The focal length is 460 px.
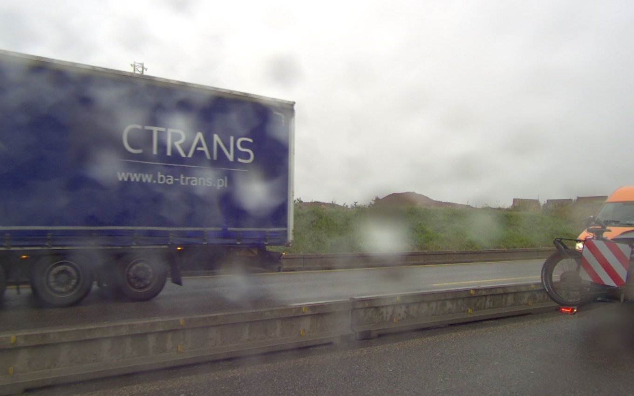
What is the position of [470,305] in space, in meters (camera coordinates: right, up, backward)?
(2.31, -1.57, -7.10)

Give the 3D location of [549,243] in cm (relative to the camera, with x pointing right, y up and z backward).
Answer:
(283, -55, -586)

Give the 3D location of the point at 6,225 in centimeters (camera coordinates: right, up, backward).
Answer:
(-492, -42, -687)

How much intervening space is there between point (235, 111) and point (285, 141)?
130cm

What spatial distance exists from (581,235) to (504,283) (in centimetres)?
101

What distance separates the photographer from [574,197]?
586 cm

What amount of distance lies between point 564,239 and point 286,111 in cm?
593

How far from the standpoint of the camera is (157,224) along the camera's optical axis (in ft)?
27.0

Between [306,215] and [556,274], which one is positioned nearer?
[556,274]

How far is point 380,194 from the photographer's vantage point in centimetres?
5338

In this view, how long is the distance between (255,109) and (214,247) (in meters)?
2.85

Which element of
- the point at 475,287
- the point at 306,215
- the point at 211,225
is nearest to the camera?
the point at 475,287

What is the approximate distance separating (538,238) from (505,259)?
45 centimetres

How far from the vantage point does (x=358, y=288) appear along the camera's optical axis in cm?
1007

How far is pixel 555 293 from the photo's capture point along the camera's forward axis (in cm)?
570

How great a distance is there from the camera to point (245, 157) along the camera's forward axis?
9.21 meters

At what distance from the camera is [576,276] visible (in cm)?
566

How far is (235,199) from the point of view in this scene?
9192mm

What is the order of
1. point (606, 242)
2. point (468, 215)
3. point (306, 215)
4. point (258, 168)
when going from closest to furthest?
point (606, 242)
point (258, 168)
point (306, 215)
point (468, 215)

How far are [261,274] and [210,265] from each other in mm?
1035

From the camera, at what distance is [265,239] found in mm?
9335

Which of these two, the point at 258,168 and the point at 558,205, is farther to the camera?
the point at 258,168

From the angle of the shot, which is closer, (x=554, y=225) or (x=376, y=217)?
(x=554, y=225)
